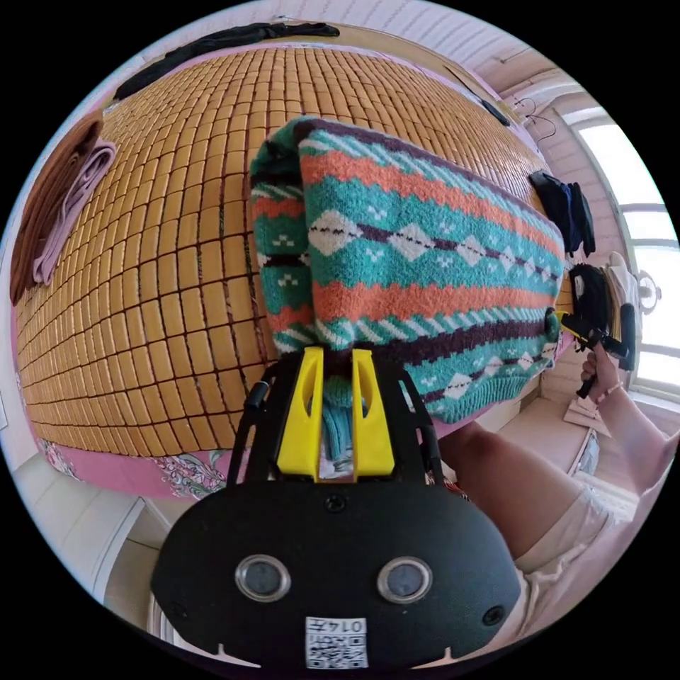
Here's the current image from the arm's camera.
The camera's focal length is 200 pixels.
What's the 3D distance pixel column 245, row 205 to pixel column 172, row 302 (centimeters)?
11.7 centimeters.
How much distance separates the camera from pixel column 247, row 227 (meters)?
0.156 meters.
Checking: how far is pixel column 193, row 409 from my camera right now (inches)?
6.3 inches.
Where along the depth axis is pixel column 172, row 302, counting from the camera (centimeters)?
14.4 centimeters.
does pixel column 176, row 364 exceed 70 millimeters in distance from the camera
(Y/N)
Y.
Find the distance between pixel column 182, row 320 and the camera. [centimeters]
15.0 centimeters.
